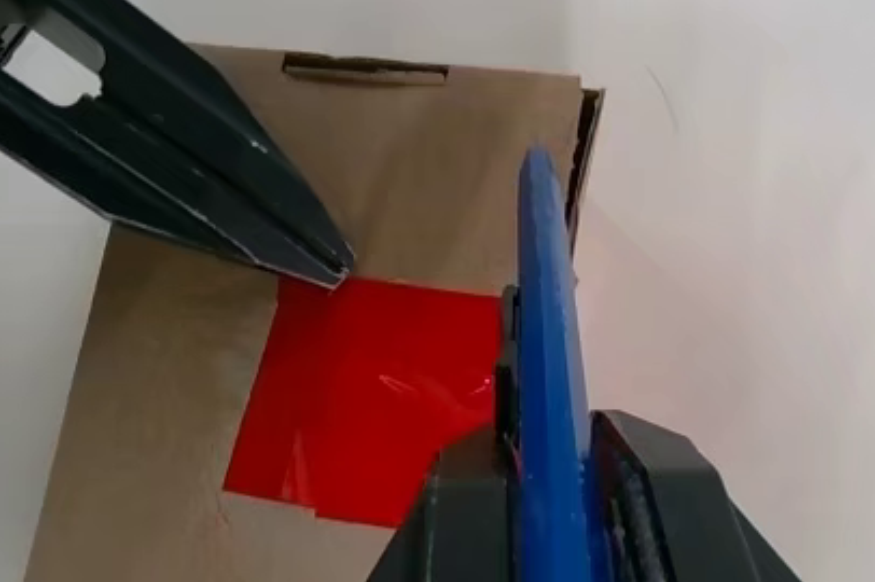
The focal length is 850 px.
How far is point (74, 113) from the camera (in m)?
0.141
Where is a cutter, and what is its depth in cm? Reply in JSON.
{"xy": [550, 343], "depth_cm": 9.0}
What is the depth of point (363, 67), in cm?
17.2
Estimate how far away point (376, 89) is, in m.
0.171
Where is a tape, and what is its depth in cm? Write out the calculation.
Pixel: (367, 397)
Edge pixels: (349, 520), (381, 281)
Size in pixels = sqrt((381 - 349)^2 + (520 - 281)^2) = 241 px
Actual size: about 4.5 cm
Depth = focal length * actual size / size in pixels = 850 * 4.5 / 241 = 15.9 cm
